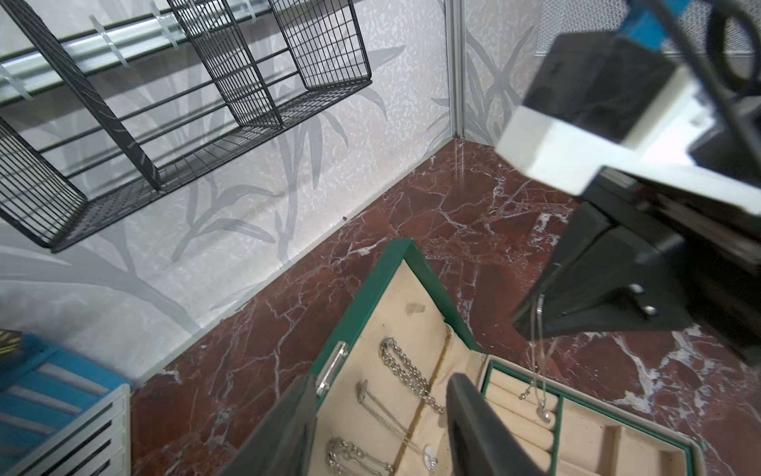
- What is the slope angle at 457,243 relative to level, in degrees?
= 0
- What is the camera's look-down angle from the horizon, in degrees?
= 42
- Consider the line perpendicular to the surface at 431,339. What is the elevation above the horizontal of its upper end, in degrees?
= 24
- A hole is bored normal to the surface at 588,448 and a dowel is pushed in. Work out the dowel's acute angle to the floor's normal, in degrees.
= 5
